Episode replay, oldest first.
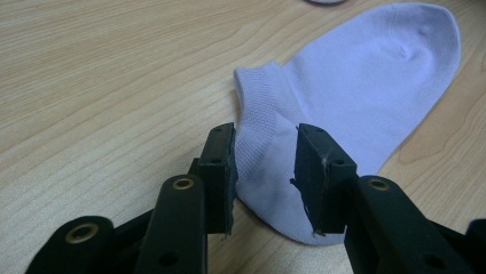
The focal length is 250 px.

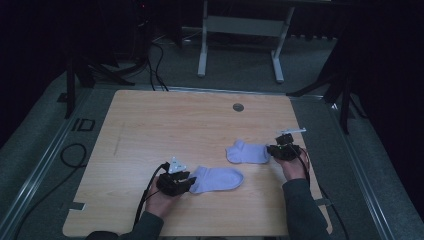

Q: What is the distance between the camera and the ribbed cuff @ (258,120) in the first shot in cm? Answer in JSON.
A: {"answer_cm": 11.7}
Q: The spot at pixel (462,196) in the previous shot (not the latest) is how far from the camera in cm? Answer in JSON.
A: {"answer_cm": 13.2}
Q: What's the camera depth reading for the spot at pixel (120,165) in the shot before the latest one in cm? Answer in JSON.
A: {"answer_cm": 11.5}
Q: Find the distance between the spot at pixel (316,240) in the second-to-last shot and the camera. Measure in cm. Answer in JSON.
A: {"answer_cm": 10.9}
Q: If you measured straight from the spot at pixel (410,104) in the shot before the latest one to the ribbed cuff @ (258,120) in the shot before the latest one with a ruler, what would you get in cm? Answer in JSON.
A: {"answer_cm": 10.9}
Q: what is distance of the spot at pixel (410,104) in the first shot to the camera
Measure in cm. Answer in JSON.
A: {"answer_cm": 15.7}
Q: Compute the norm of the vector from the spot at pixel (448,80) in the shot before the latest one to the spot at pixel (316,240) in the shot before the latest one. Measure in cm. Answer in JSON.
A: {"answer_cm": 14.9}
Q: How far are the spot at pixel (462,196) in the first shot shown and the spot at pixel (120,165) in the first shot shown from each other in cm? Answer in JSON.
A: {"answer_cm": 17.6}
